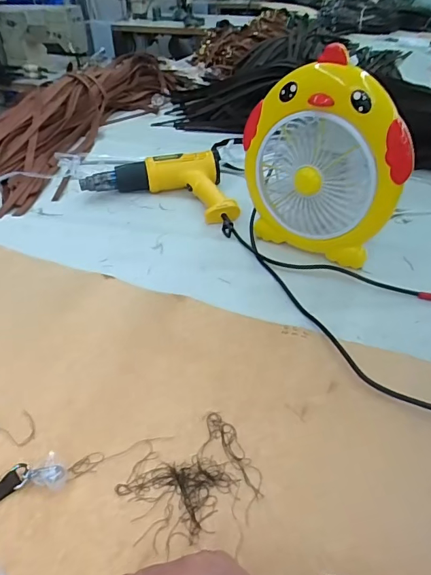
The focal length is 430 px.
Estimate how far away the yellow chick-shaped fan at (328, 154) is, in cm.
63.6
